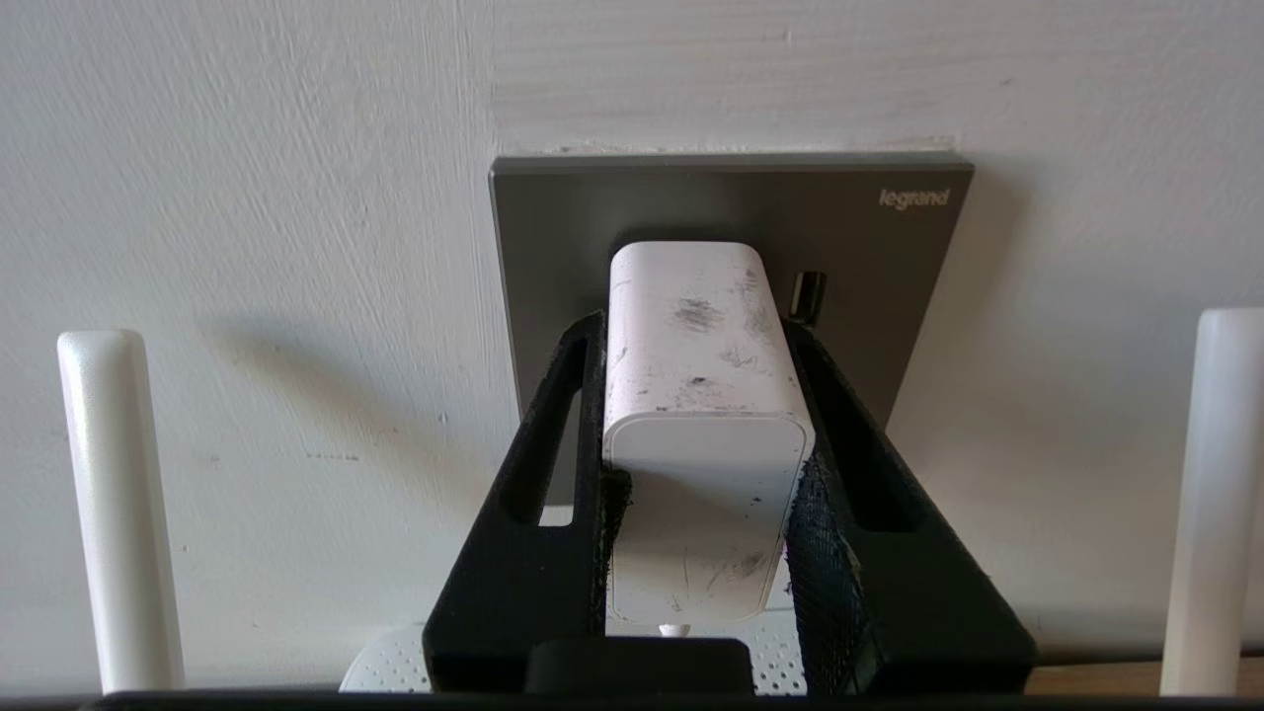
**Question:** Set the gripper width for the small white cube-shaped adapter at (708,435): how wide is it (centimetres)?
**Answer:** 2.9

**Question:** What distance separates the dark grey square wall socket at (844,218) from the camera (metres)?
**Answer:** 0.117

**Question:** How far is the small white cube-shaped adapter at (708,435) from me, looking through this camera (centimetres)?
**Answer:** 8.9

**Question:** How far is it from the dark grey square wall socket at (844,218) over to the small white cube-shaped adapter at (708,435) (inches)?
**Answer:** 2.1

